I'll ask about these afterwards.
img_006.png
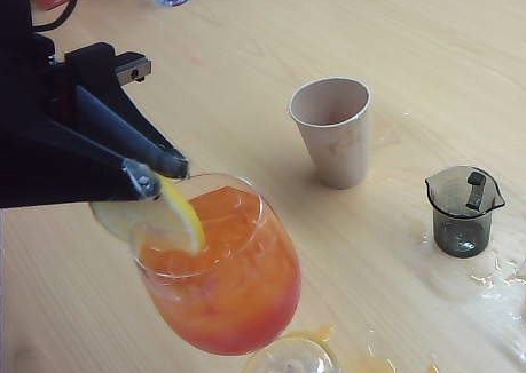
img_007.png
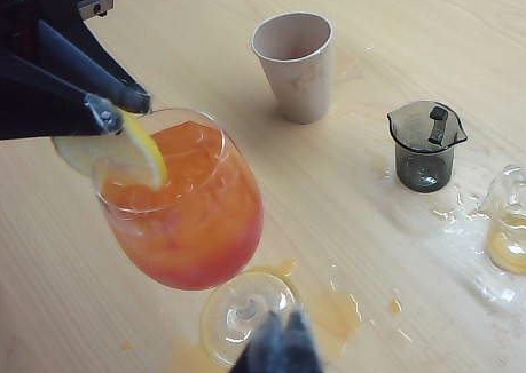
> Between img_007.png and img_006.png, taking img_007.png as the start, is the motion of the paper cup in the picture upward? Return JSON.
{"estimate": "no"}
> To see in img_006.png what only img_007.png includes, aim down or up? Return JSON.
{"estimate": "down"}
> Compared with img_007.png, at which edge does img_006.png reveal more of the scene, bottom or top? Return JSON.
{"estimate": "top"}
